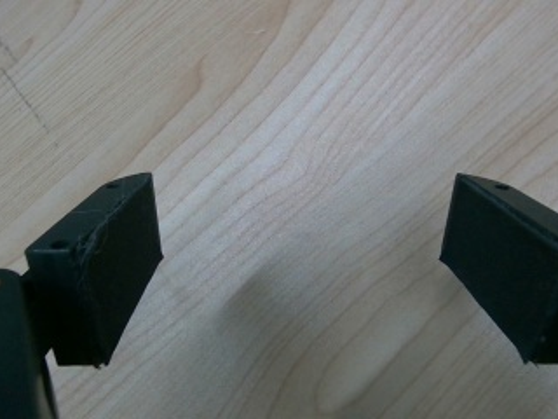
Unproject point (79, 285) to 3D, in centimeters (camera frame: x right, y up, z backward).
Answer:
(-3.6, -1.4, -6.7)

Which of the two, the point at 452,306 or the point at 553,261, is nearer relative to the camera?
the point at 553,261

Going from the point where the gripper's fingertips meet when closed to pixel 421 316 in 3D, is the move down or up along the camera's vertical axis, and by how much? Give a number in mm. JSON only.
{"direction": "down", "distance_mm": 34}

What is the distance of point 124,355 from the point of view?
121 mm

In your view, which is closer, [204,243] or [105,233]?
[105,233]

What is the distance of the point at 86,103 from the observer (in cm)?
17.0

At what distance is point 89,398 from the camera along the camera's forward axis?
0.119 metres

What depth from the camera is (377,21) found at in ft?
0.486

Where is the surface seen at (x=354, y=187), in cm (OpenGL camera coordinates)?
(2.5, 0.7, -12.4)

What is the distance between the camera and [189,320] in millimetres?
121

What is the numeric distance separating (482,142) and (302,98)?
0.208 feet

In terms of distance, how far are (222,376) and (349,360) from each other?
0.124ft

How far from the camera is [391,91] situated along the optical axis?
0.441 ft

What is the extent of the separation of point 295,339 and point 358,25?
0.396 ft

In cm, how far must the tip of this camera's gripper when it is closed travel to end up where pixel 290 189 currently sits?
2.2

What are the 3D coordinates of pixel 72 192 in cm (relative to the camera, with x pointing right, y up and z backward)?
(-8.3, 0.7, -15.2)

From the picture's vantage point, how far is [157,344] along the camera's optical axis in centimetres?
12.0

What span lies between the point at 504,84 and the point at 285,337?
4.30 inches

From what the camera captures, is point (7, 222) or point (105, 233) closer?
point (105, 233)

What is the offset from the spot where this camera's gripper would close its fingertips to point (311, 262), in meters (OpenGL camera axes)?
(0.005, -0.021, -0.010)

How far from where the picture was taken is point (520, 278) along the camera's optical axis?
7.5cm

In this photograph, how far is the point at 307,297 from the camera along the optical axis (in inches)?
4.50

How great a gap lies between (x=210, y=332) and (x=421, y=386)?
0.204ft

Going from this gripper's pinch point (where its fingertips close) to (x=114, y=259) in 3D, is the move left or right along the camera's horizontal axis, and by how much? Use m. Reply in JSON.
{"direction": "left", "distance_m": 0.039}

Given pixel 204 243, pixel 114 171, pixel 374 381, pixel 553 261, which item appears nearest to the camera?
pixel 553 261

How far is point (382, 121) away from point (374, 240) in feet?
0.141

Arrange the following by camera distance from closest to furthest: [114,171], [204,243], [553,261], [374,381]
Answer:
1. [553,261]
2. [374,381]
3. [204,243]
4. [114,171]
